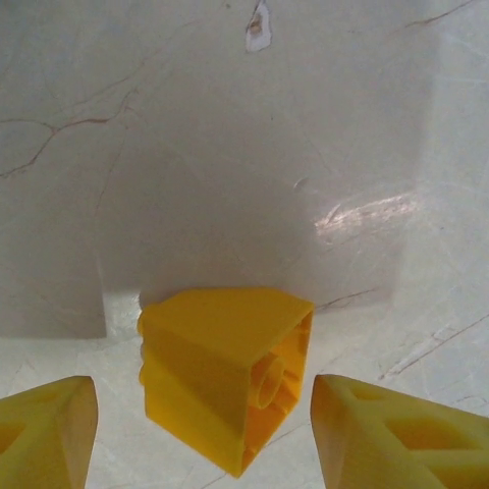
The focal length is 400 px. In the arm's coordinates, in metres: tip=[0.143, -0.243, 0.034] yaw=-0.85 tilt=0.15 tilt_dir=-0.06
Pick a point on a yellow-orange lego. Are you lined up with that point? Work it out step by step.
Yellow-orange lego: at (225, 372)
Spot straight below the gripper: (203, 397)
Offset right in the image ~ 0.003 m
Offset up in the image ~ 0.014 m
Image right, in the arm's axes = (cos(yaw), sin(yaw)) = (cos(-0.85), sin(-0.85)) = (0.660, -0.751)
Image up, in the arm's axes = (-sin(yaw), cos(yaw)) = (0.751, 0.660)
Move = offset right * image right + offset up * image up = 0.003 * (0.660, -0.751) + 0.014 * (0.751, 0.660) = (0.012, 0.007) m
New position = tip + move = (0.143, -0.243) + (0.012, 0.007) = (0.155, -0.236) m
Distance to move = sqrt(0.012**2 + 0.007**2) = 0.014 m
Lined up (within 0.02 m)? 0.014 < 0.02, so yes
